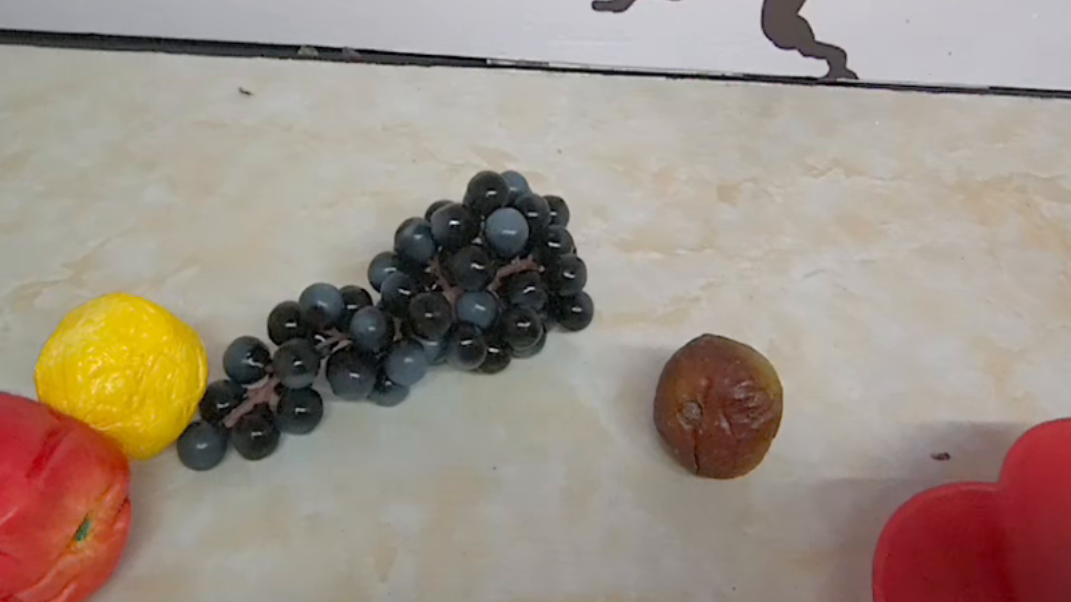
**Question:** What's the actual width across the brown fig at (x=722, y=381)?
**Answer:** That'd be about 4.7 cm.

